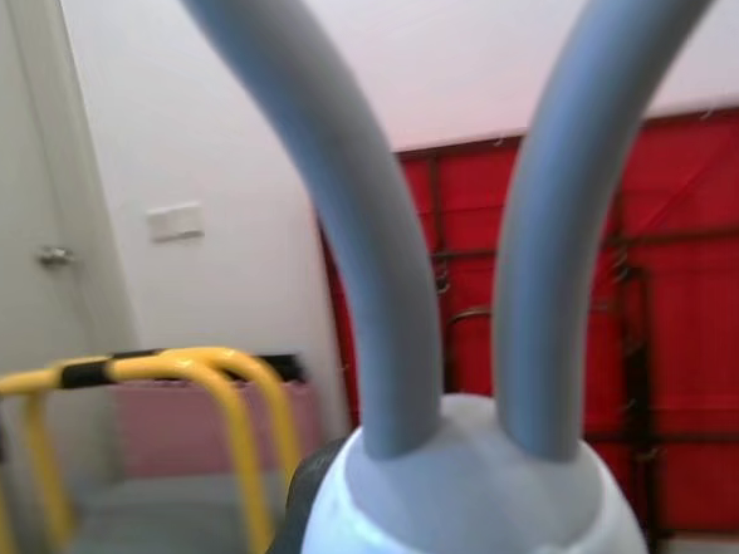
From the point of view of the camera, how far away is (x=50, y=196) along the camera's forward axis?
50.16 inches

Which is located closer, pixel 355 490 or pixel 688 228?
pixel 355 490

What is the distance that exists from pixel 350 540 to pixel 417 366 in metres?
0.022

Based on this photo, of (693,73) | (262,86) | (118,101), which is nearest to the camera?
(262,86)

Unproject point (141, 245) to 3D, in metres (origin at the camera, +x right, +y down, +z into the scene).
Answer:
(-0.599, -0.083, 1.328)

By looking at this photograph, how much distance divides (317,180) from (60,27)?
4.967ft

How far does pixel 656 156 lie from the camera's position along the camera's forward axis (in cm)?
93.5

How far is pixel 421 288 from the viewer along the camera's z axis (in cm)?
6.2

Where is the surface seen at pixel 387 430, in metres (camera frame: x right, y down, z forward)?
(0.002, 0.019, 0.065)

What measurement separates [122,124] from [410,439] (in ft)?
4.630

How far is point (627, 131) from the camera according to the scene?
0.053 m

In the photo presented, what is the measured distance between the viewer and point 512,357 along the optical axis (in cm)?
6.3

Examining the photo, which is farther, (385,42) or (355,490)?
(385,42)

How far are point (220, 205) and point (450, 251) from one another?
579mm

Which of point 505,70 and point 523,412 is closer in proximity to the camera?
point 523,412

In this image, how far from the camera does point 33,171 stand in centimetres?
123.0

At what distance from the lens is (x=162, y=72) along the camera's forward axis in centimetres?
120.4

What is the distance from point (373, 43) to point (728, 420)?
104.5 centimetres

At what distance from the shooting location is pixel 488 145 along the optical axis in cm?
100.5

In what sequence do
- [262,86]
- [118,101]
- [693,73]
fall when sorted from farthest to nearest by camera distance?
[118,101]
[693,73]
[262,86]

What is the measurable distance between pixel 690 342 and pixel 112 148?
1395 mm

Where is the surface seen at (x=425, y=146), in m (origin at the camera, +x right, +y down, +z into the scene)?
(0.116, -0.270, 1.039)

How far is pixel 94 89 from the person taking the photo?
4.129 feet
